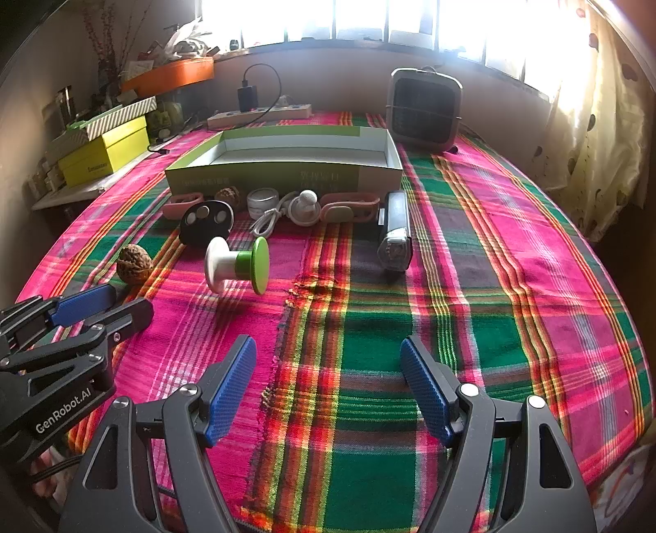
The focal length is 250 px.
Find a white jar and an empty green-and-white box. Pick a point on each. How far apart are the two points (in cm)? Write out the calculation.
White jar: at (262, 201), depth ~ 19.1 cm
Empty green-and-white box: at (287, 164), depth ~ 20.0 cm
Offset in the image plane ~ 4.0 cm
Depth offset = 20.0 - 19.1 = 0.9 cm
Straight-line distance = sqrt(offset in the image plane**2 + depth offset**2) = sqrt(4.0**2 + 0.9**2) = 4.1 cm
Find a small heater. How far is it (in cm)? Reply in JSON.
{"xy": [424, 109], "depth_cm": 29.8}
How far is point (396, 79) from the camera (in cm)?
28.8
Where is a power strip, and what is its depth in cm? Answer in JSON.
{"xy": [258, 115], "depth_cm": 48.4}
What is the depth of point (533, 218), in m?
0.22
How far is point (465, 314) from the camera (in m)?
0.13
